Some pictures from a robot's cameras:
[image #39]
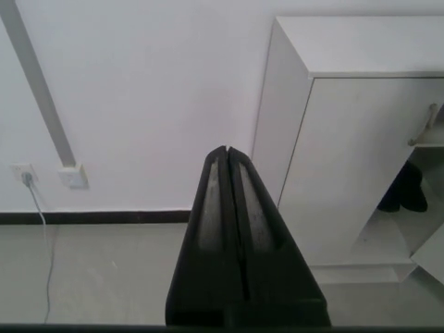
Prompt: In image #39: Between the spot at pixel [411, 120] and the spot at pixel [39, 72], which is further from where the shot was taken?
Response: The spot at pixel [39, 72].

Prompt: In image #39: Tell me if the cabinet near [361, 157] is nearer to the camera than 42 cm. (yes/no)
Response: No.

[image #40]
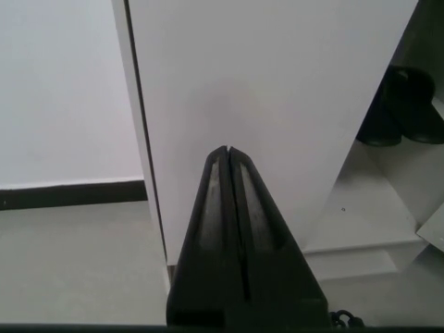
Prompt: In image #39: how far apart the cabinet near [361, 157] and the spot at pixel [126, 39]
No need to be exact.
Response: 54 cm.

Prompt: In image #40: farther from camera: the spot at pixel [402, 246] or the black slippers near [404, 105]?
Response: The spot at pixel [402, 246].

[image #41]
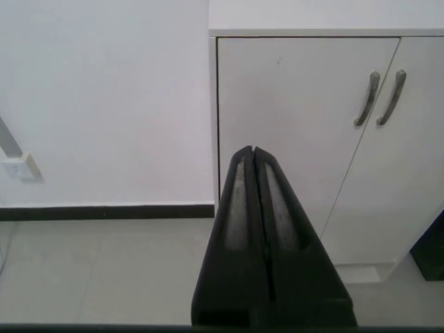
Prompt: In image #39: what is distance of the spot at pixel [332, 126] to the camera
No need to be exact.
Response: 51 cm.

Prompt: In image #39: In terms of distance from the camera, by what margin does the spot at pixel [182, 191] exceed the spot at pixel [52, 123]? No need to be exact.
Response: 25 cm.

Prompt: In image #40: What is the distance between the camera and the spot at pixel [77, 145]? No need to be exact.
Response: 62 cm.

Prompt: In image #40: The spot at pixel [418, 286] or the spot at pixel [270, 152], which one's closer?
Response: The spot at pixel [270, 152].

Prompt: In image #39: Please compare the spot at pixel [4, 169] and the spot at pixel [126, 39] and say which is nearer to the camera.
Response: The spot at pixel [126, 39].

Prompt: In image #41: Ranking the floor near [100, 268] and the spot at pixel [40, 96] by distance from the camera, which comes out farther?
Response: The floor near [100, 268].

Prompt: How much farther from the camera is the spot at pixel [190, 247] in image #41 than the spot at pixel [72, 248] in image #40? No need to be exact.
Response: 34 cm.

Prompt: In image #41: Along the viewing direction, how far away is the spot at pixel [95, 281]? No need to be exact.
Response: 92 cm.

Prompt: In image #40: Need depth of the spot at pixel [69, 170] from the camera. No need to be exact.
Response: 66 cm.

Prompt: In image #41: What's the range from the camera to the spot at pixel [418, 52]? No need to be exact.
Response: 39 cm.

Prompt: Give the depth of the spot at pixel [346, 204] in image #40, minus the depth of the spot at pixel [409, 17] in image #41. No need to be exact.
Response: 23 cm.

